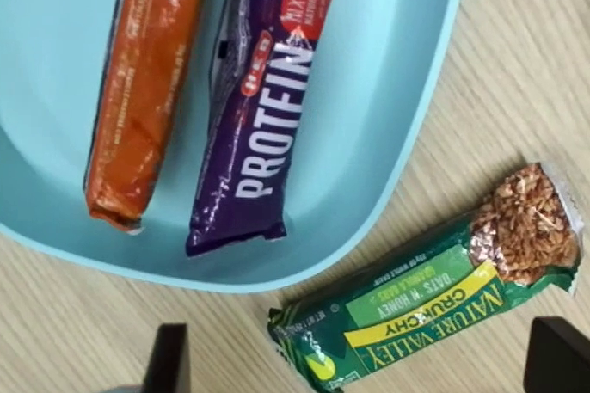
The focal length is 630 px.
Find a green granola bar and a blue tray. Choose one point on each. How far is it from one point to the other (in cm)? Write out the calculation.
Green granola bar: pixel (427, 297), depth ≈ 25.9 cm
Blue tray: pixel (29, 84), depth ≈ 25.5 cm
Gap in the image plane ≈ 18.4 cm
Depth gap = 25.9 - 25.5 = 0.4 cm
Distance = √(gap in the image plane² + depth gap²) = √(18.4² + 0.4²) = 18.4 cm
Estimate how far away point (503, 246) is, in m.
0.250
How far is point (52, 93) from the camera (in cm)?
25.5
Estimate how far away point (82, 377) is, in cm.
31.3
